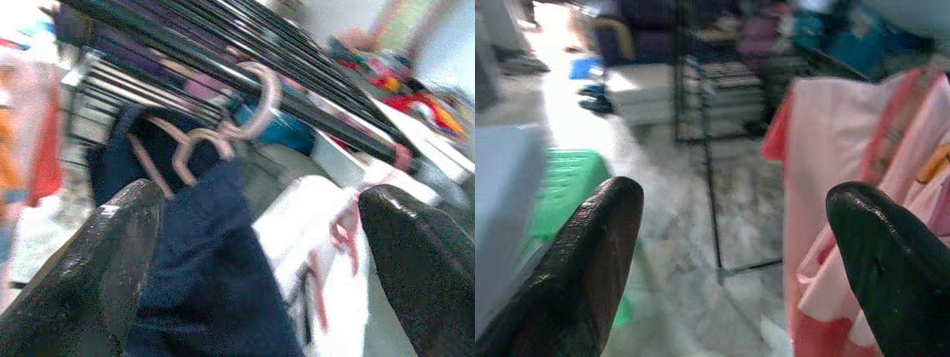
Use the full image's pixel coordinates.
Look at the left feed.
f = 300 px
closest to lens, the surface at (171, 114) or the surface at (144, 257) ... the surface at (144, 257)
the surface at (396, 251) distance from viewpoint ... 8 centimeters
true distance the surface at (144, 257) to the surface at (111, 268) ... 2 centimeters
the surface at (111, 268) distance to camera ... 6 centimeters
